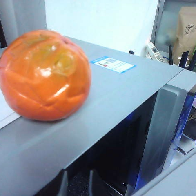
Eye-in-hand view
the orange near (44, 74) relative offset (hand frame) (centimeters; count right and down and forward as positive): -3, -3, 6
